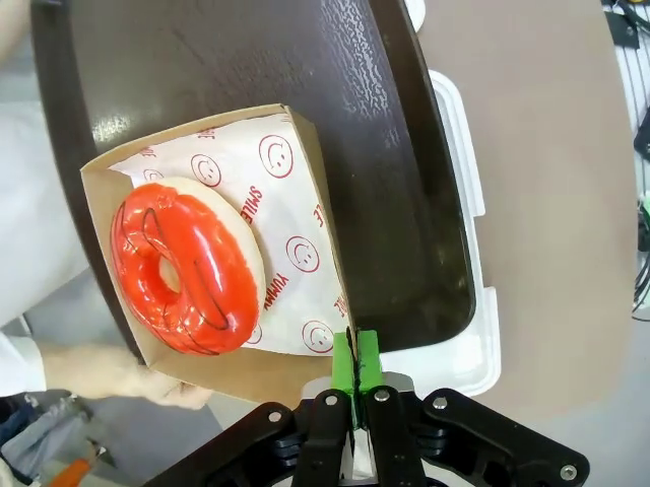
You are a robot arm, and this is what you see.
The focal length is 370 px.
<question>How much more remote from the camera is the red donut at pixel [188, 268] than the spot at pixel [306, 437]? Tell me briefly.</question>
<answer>The red donut at pixel [188, 268] sits 1.8 in further back.</answer>
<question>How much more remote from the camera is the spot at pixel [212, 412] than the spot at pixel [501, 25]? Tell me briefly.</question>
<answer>The spot at pixel [212, 412] sits 64.4 in further back.</answer>
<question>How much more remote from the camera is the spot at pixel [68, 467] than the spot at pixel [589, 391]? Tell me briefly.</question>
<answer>The spot at pixel [68, 467] sits 73.8 in further back.</answer>
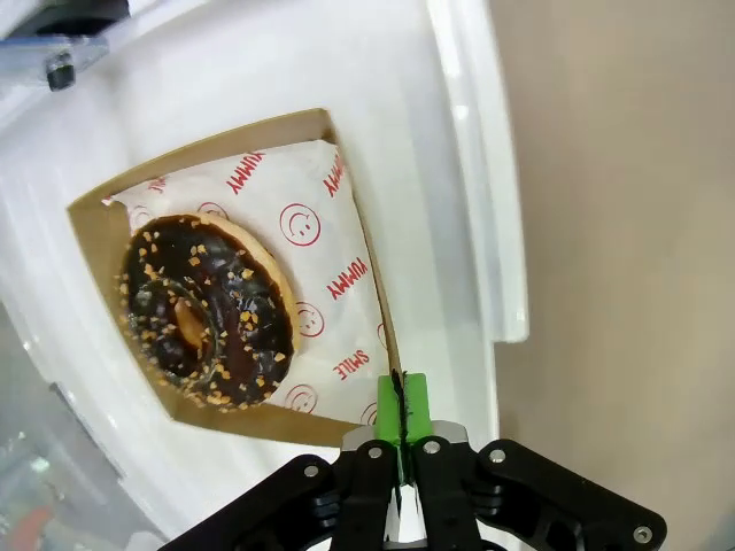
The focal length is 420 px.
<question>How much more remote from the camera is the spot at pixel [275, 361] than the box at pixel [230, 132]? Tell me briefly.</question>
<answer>The spot at pixel [275, 361] sits 1.0 in further back.</answer>
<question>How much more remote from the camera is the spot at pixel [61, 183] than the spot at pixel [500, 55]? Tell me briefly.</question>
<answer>The spot at pixel [61, 183] sits 1.3 in further back.</answer>
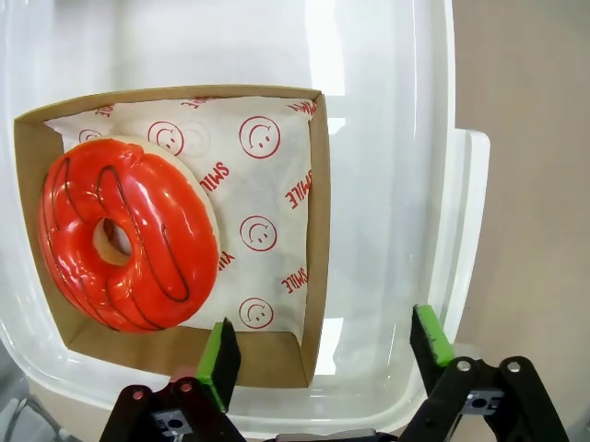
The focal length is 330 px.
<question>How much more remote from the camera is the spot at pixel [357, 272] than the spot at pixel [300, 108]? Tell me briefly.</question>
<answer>The spot at pixel [357, 272] sits 1.0 in further back.</answer>
